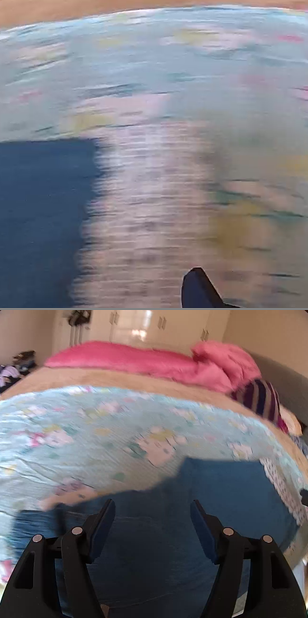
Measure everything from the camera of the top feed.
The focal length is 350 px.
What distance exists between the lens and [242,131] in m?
0.258

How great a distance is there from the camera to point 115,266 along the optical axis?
0.181 meters

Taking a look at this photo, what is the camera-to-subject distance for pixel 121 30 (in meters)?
0.440

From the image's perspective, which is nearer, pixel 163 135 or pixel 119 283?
pixel 119 283

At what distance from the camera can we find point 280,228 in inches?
7.40

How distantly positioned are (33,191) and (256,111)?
18.4 centimetres

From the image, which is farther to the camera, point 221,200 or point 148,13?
point 148,13

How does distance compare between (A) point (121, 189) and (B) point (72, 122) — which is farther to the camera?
(B) point (72, 122)

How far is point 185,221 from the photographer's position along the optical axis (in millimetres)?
201

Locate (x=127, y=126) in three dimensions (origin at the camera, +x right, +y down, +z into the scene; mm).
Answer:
(-21, -22, 280)

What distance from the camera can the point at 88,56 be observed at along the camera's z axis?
39.6 centimetres

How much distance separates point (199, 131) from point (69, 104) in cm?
13.1

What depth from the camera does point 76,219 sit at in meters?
0.202

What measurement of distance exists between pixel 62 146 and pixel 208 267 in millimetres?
147

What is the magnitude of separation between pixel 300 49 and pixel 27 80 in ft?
1.028

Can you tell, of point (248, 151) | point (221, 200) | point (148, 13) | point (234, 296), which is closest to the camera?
point (234, 296)

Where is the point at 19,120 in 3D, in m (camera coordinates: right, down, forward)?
(-0.126, -0.034, 0.311)

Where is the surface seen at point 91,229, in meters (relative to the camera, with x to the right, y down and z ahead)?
(-0.037, 0.045, 0.199)

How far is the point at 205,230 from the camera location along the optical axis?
19.4 centimetres

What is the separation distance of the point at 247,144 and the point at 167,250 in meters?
0.103

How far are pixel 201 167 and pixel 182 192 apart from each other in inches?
1.02

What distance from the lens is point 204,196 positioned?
0.701ft

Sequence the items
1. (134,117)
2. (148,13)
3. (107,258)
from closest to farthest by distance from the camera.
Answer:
(107,258) → (134,117) → (148,13)
